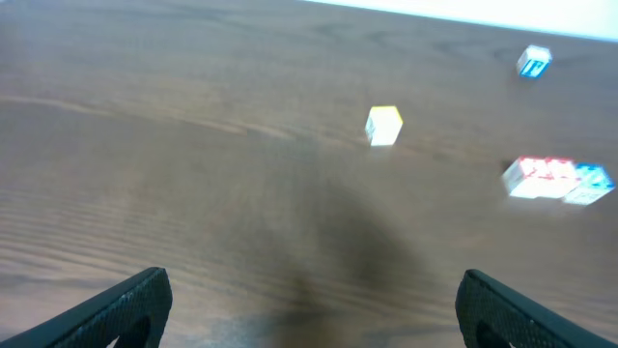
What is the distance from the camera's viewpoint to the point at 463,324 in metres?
0.092

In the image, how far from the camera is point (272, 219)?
30.0 centimetres

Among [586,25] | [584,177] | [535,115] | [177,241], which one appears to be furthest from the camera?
[586,25]

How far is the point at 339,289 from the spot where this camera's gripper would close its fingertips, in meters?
0.184

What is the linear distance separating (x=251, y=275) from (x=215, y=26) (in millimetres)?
406

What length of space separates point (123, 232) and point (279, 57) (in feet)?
1.014

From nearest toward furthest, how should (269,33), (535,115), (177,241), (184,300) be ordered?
(184,300) < (177,241) < (535,115) < (269,33)

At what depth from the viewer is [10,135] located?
33.7 cm

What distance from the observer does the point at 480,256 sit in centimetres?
29.4

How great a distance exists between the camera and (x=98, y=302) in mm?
70

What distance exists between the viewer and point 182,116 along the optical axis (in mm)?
372

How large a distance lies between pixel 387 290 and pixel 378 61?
0.338 m

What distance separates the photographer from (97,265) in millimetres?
263

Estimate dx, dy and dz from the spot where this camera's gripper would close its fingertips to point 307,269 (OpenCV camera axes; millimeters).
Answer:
(-3, 49, 179)

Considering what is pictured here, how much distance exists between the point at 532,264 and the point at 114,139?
17.57 inches

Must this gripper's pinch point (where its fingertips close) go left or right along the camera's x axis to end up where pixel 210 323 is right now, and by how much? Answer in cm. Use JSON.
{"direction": "left", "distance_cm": 7.8}

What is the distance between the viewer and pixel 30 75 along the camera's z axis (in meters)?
0.395

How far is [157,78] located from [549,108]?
1.759 feet

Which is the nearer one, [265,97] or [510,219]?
[510,219]

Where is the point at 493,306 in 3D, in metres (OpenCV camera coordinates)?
(0.045, 0.033, 0.077)

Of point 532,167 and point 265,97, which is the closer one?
point 532,167

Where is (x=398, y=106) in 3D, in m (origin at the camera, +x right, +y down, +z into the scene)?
(0.114, -0.089, 0.411)

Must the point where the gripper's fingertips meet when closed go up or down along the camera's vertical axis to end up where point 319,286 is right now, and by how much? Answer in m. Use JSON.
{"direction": "down", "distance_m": 0.061}

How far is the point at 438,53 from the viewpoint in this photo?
1.623 feet

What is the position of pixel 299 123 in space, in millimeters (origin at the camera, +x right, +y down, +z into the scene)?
(-14, -62, 380)

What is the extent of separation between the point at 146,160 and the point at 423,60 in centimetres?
41.1
